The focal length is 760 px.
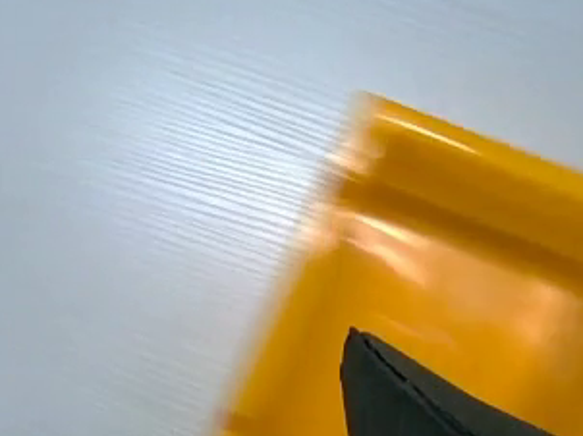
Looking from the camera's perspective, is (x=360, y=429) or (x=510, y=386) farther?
(x=510, y=386)

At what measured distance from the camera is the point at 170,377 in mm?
332

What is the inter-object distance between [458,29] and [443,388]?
0.27m

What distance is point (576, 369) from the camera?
328 mm

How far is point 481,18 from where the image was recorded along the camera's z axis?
356 millimetres

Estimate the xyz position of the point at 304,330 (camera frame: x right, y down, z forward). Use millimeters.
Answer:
(5, 48, 324)

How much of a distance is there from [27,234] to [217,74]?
11.6 cm

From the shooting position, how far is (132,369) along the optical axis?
1.092 feet

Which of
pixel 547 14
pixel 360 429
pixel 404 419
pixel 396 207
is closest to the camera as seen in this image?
pixel 404 419

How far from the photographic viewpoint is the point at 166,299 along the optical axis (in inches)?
13.29

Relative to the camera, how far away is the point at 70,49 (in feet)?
1.17

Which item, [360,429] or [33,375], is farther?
[33,375]

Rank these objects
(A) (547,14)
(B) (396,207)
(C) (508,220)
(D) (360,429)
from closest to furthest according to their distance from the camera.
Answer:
(D) (360,429), (C) (508,220), (B) (396,207), (A) (547,14)

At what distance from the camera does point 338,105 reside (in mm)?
351

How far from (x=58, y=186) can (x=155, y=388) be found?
10.5 cm

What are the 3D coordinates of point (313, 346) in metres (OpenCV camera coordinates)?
(0.009, 0.056, 0.330)

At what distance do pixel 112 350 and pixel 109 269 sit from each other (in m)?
0.04

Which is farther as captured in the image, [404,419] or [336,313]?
[336,313]

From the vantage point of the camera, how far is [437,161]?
0.28 m

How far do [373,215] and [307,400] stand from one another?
85mm

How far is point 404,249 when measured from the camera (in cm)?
33.8

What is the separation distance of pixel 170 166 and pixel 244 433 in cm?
13.0

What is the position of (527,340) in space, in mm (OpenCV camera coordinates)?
(97, 52, 331)
